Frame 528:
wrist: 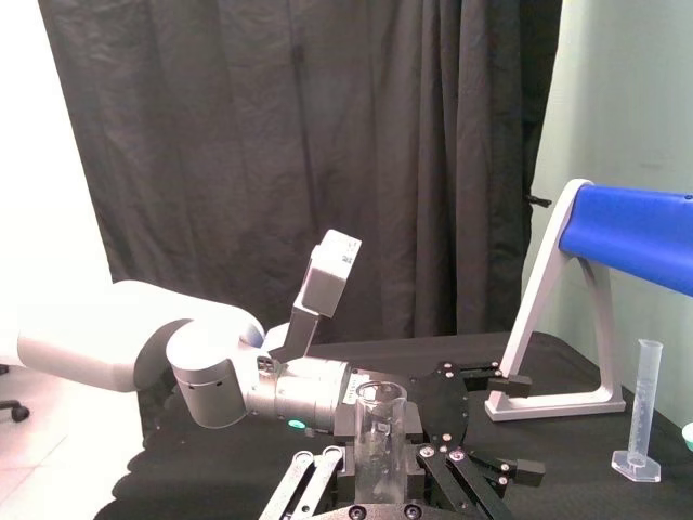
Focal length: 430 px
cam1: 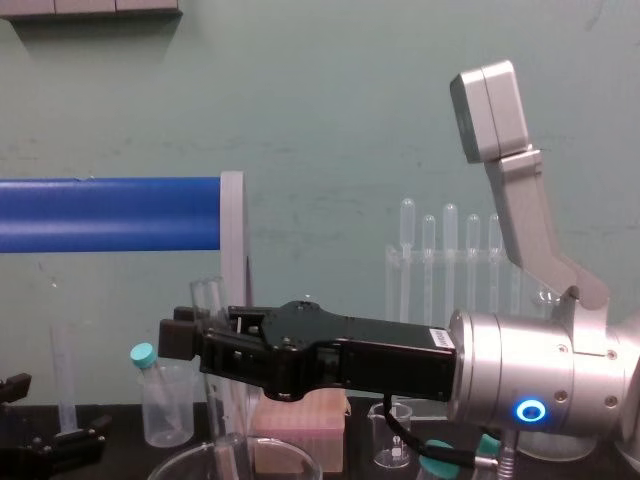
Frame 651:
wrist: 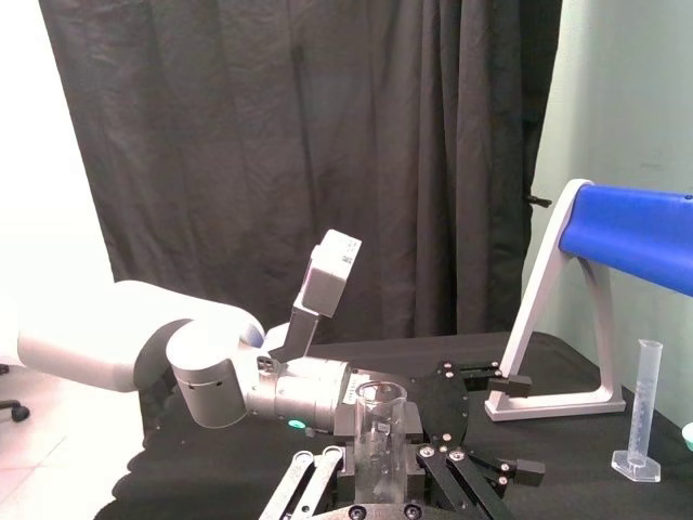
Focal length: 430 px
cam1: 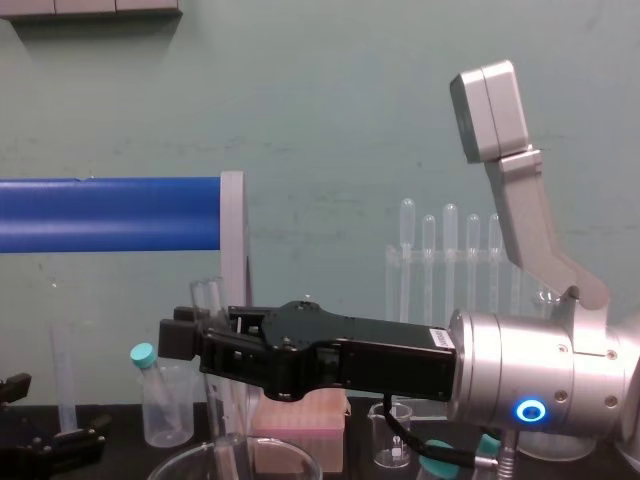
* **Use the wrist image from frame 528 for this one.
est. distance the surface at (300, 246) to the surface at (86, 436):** 116 cm
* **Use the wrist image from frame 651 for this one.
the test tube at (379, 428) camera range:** 14 cm
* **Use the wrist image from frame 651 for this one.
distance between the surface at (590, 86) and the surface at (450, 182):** 44 cm
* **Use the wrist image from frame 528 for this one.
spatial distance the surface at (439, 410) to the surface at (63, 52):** 133 cm
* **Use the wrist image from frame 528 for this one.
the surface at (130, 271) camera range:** 127 cm
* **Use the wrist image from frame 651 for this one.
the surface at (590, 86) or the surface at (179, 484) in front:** the surface at (179, 484)
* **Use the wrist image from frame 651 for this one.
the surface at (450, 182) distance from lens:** 93 cm
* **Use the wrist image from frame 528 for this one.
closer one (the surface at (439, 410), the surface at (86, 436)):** the surface at (439, 410)
